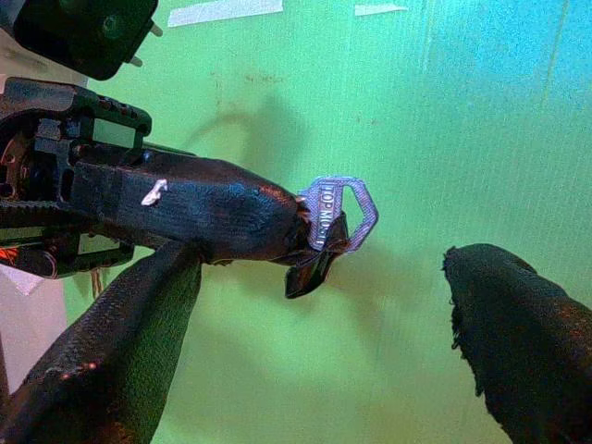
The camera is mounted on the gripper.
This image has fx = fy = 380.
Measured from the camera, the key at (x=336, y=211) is 10.3 cm away.
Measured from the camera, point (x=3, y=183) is 11.2 cm away.
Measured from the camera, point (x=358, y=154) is 21.5 cm away.
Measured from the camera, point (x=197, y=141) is 28.6 cm away.
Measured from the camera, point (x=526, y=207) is 17.2 cm away.
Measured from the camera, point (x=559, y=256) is 16.8 cm away.
